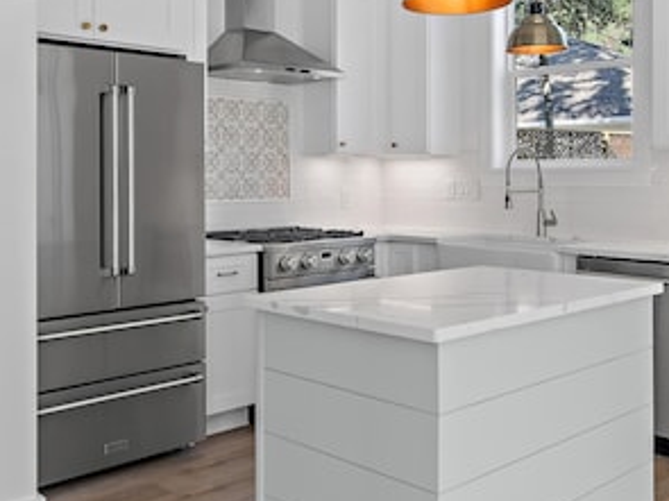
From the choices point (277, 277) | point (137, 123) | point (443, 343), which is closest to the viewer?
point (443, 343)

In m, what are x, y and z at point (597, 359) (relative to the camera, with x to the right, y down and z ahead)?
(0.76, 0.31, 2.56)

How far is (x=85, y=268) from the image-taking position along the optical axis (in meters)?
3.51

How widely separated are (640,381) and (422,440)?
3.31 feet

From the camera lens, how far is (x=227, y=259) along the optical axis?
4198 mm

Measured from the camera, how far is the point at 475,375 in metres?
2.13

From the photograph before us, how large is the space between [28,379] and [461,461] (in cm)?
157

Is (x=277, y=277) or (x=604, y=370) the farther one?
(x=277, y=277)

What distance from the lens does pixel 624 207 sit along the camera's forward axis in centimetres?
459

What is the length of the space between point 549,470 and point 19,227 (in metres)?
1.82

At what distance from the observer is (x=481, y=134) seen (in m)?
5.15

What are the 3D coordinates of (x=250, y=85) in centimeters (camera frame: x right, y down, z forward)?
(-49, -98, 503)

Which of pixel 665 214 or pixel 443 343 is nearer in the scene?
pixel 443 343

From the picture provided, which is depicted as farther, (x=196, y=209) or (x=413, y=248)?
(x=413, y=248)

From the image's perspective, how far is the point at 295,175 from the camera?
5.30m

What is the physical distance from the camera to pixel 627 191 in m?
4.57

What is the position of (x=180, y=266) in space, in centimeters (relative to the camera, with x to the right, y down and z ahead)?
(-68, 7, 385)

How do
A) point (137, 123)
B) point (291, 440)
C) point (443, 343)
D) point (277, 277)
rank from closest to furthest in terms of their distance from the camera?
point (443, 343) → point (291, 440) → point (137, 123) → point (277, 277)

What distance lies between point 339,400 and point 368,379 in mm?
129

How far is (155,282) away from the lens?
3.76m

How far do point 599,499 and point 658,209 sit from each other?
226cm

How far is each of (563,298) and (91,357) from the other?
2.02 meters

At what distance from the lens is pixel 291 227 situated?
5109 mm
